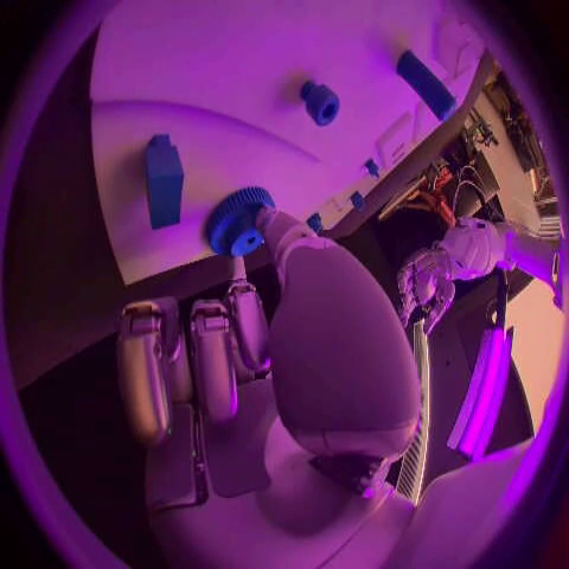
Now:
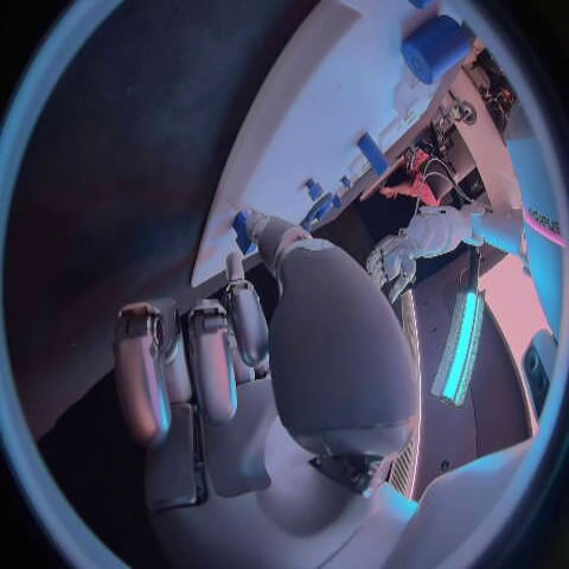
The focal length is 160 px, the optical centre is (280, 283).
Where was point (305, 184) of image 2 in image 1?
[304, 101]
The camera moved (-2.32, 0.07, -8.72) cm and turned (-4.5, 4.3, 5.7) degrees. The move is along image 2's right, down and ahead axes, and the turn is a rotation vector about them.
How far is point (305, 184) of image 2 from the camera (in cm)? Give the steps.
Match in image 1: (304, 101)
Lens distortion: too large to triangulate
Depth ≈ 13.8 cm
